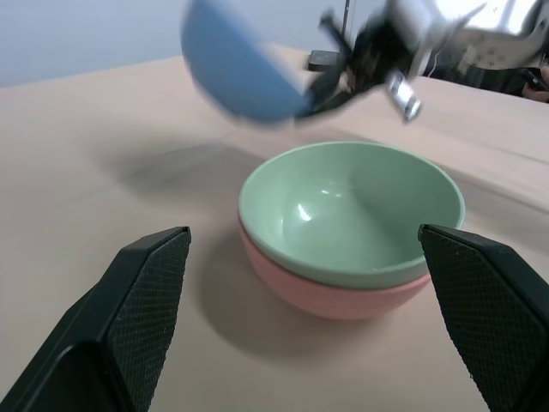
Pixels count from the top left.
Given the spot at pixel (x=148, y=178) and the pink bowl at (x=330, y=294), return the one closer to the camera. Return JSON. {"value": "pink bowl at (x=330, y=294)"}
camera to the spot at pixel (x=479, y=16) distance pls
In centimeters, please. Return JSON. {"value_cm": 27.1}
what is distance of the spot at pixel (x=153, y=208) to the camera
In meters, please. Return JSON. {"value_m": 0.308}
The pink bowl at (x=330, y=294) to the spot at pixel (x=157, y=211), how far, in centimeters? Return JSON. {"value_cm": 19.2}
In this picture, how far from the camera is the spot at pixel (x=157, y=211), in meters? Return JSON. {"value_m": 0.303}
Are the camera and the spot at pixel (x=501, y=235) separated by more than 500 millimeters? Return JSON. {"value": false}
